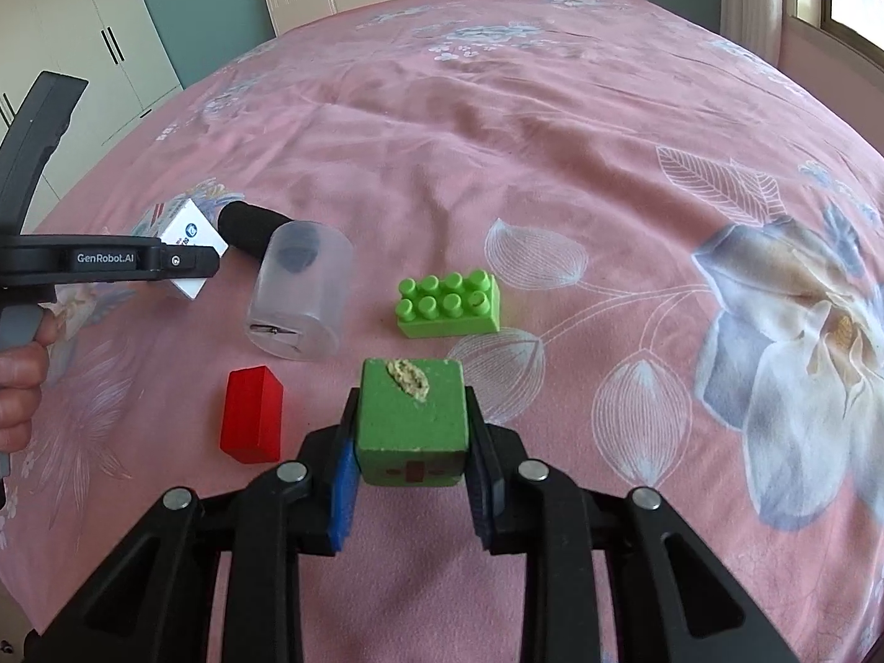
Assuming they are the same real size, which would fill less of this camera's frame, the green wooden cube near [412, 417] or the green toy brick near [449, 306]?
the green toy brick
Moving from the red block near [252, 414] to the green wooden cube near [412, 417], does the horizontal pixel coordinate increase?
yes
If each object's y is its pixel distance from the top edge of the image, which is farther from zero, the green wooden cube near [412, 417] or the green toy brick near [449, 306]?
the green wooden cube
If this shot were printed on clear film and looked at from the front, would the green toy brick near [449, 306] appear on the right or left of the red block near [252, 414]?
right
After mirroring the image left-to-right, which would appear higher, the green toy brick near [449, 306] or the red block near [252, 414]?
the green toy brick
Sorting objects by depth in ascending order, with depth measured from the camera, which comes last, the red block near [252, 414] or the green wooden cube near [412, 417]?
the red block
